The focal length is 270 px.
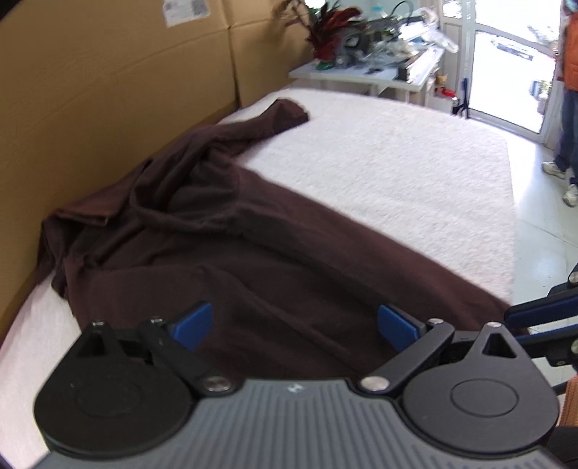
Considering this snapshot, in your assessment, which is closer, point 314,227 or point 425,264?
point 425,264

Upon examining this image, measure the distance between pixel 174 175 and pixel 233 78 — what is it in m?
0.273

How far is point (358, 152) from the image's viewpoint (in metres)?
0.289

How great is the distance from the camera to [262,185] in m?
0.259

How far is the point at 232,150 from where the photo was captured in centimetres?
30.2

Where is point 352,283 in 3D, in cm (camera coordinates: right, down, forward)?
(3.8, 2.9, 17.3)

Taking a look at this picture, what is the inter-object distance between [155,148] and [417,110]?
405 millimetres

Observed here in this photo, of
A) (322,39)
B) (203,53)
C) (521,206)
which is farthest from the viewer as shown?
(521,206)

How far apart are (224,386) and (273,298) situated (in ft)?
0.360

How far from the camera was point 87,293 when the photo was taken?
0.179 metres

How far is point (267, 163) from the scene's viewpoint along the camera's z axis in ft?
0.979

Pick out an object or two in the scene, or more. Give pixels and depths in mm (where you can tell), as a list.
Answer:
- person (567, 108)
- white side table (365, 72): 477 mm

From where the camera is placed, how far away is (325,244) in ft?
0.648

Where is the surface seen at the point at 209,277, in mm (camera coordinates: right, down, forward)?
(-62, 27, 184)

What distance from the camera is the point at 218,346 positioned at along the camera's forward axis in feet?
0.486

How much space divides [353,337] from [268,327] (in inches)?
2.01

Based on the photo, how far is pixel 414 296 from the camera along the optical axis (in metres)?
0.152

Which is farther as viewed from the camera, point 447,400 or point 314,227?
point 314,227
